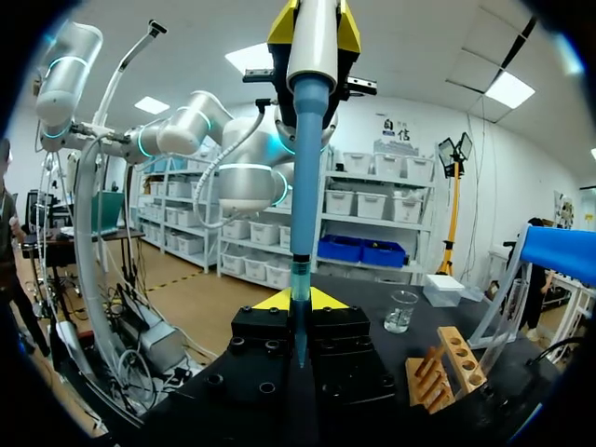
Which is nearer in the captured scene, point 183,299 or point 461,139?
point 461,139

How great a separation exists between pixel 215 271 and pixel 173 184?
1.492 meters

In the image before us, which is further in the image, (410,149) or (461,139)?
(410,149)

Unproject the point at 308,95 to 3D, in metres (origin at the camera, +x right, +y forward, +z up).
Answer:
(0.003, 0.075, 0.054)

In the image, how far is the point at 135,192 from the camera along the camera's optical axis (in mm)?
3655

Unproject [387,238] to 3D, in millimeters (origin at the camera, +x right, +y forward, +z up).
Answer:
(1040, 2216, -257)

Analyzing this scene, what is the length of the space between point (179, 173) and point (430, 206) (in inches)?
138.99

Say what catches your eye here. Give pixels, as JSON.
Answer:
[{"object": "test tube", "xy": [298, 280]}, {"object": "beaker", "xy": [400, 312]}]

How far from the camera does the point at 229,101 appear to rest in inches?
108.26

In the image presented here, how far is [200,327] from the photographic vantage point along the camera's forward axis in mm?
1227

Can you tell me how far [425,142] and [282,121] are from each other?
2.513 meters

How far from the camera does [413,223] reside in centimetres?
166.5

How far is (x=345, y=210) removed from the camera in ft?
6.194

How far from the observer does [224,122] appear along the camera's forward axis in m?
0.515

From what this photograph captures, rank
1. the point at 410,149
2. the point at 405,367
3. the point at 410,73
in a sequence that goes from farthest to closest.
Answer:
the point at 410,149, the point at 410,73, the point at 405,367

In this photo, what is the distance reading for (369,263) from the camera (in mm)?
1714

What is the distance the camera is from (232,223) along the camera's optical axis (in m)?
2.190

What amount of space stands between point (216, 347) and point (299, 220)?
1447mm
